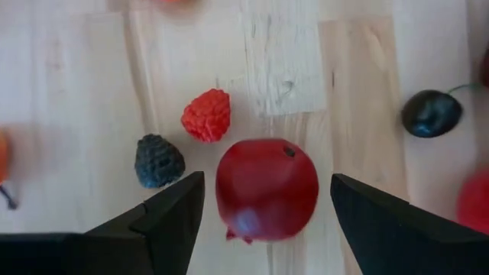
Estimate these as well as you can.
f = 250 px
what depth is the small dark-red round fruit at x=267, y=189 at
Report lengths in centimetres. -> 9.5 cm or so.
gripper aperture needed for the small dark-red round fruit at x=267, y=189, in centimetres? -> My estimate is 4.3 cm.
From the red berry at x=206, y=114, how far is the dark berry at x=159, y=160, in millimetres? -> 31 mm or so.
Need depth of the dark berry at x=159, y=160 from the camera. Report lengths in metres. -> Close to 0.117 m.
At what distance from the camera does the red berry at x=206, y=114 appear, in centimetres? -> The depth is 11.6 cm.
